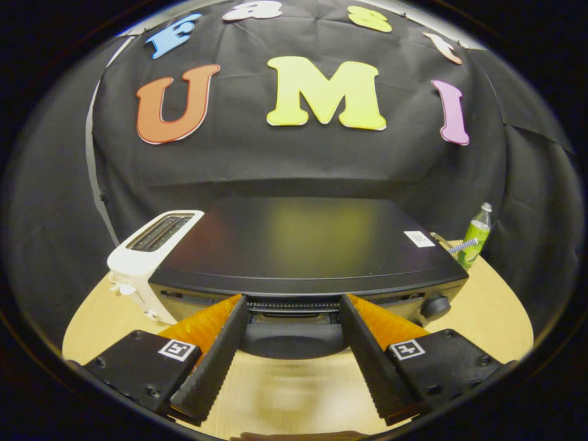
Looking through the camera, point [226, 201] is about 33 centimeters away.
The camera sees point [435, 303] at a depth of 15 centimeters.
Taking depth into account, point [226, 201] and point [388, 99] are 57 centimeters apart.
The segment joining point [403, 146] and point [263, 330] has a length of 61 centimeters.
